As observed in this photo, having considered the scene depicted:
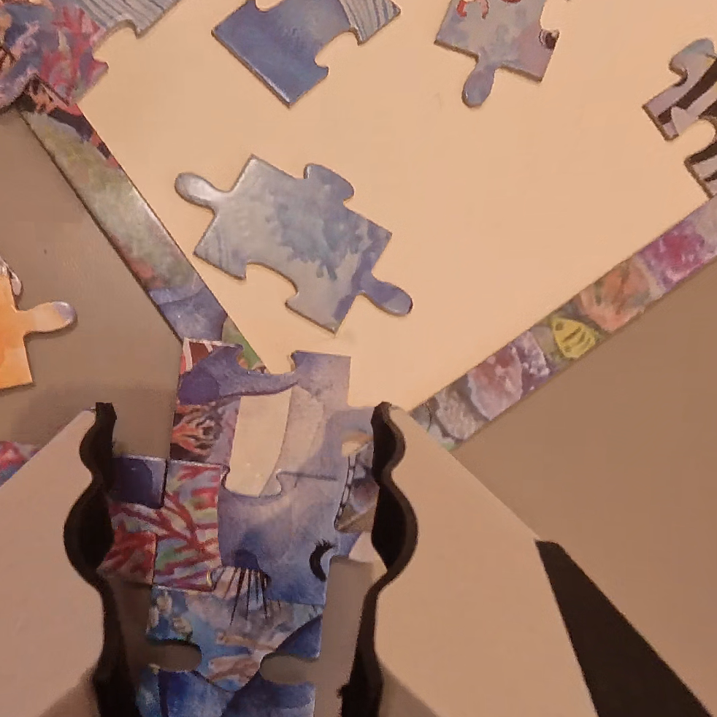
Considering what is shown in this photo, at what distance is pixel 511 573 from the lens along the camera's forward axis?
8.7 cm

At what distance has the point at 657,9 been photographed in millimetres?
227

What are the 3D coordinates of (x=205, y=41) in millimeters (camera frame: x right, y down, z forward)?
(-49, -93, 191)

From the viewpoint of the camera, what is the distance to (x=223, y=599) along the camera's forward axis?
14.5 centimetres

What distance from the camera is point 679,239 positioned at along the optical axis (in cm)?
20.6

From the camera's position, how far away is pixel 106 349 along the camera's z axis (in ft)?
0.523

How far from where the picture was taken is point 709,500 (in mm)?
185

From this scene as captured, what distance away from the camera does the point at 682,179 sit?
213mm

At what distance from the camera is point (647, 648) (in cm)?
7.7

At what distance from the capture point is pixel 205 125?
7.23 inches

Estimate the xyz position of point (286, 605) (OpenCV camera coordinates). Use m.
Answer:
(-0.020, 0.067, 0.149)

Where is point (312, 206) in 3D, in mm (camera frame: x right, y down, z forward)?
(-16, -42, 183)
